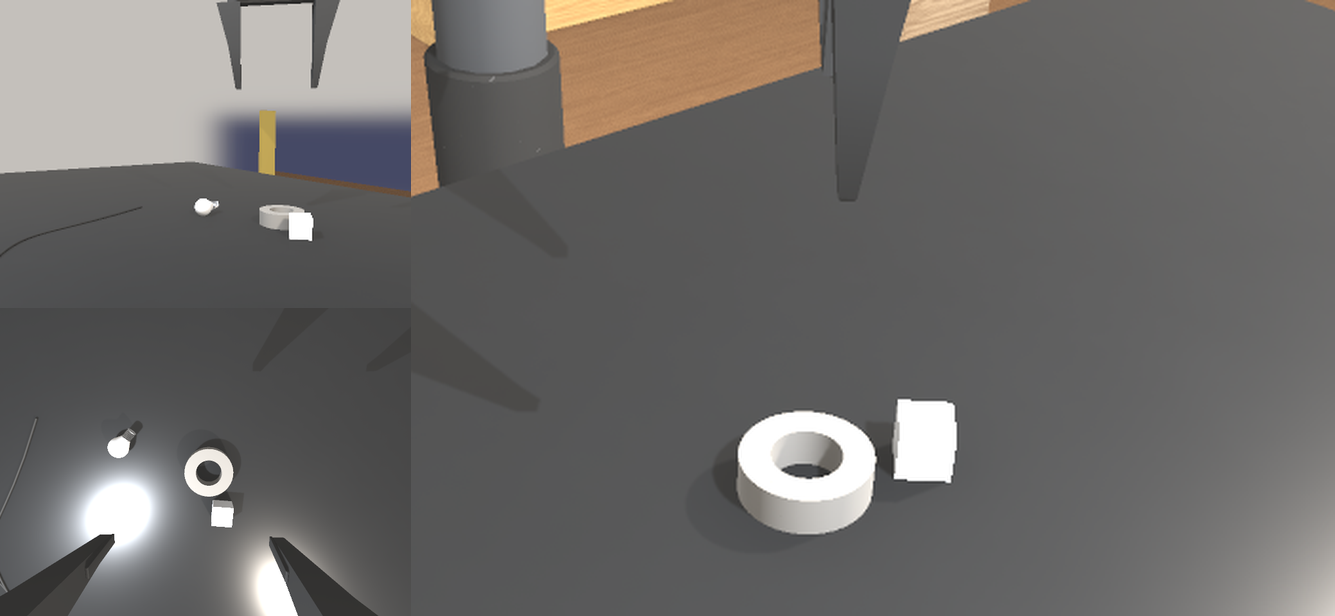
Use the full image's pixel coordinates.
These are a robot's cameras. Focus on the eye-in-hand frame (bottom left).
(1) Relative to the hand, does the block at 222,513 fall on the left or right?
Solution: Right, that's it.
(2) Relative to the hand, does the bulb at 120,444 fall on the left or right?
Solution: Left, that's it.
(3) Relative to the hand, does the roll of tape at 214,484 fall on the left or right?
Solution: Right, that's it.
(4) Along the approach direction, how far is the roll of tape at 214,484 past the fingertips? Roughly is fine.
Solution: 16 cm in the pointing direction.
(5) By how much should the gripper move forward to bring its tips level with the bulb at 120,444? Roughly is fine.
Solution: 16 cm in the pointing direction.
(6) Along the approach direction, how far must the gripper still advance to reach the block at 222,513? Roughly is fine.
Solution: 16 cm or so.
